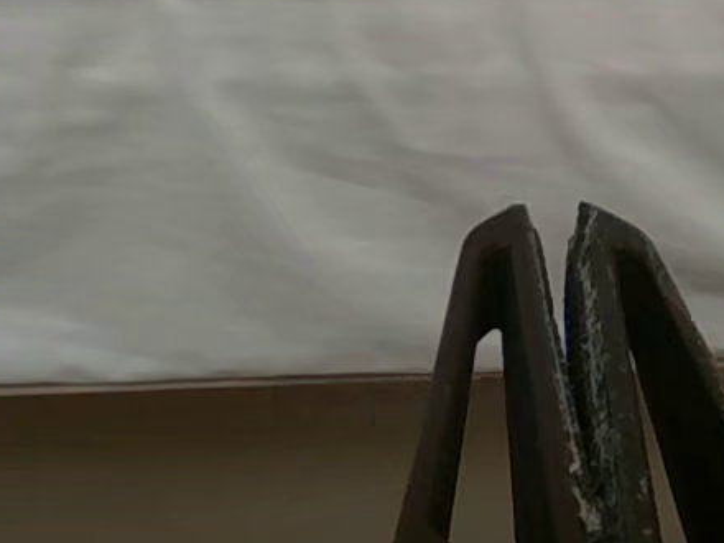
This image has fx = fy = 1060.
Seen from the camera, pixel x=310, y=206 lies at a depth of 506 mm.
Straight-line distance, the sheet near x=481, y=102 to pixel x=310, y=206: 95 mm.
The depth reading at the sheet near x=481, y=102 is 469 mm.
